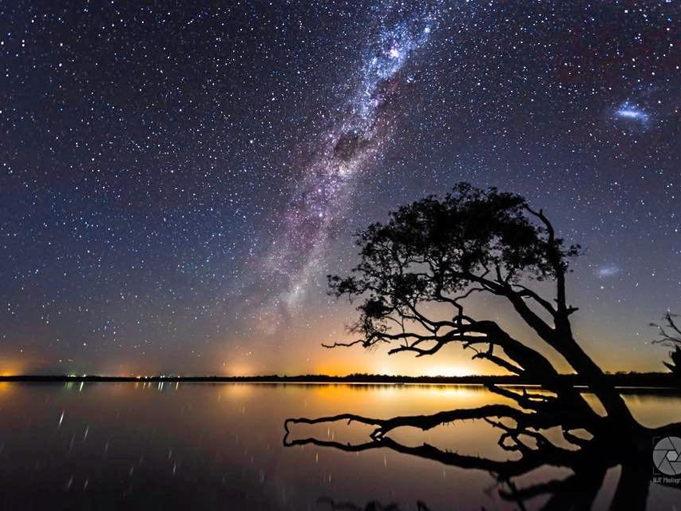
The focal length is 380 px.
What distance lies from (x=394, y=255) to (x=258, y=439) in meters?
10.9

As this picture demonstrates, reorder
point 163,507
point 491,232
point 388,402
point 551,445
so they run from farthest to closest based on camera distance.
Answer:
point 388,402, point 491,232, point 551,445, point 163,507

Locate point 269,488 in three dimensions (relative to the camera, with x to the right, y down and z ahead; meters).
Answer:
(-1.84, 6.04, 9.67)

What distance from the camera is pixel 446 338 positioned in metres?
15.1

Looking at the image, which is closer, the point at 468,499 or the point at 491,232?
the point at 468,499

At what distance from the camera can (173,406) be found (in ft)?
122

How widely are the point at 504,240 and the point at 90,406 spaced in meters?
41.8

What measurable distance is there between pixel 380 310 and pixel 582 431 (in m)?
17.8

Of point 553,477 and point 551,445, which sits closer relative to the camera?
point 553,477

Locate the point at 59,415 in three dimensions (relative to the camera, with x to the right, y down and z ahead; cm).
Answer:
(-2105, 1203, 2760)

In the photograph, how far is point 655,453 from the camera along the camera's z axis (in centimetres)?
1185

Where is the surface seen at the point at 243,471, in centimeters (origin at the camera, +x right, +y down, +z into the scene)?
(-301, 675, 1163)

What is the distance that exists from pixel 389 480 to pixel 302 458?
4156 millimetres

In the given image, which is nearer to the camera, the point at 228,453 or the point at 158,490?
the point at 158,490

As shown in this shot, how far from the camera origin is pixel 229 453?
14496 mm

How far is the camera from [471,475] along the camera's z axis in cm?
1108

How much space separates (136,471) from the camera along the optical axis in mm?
11517

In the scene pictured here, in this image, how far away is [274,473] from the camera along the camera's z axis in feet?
37.1

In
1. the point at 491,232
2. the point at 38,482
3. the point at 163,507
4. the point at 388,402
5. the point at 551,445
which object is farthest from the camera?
the point at 388,402

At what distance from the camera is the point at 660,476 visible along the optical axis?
10708 mm

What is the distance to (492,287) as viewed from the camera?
15.8 m

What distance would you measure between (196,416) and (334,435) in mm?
14144

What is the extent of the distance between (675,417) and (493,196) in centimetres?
2773
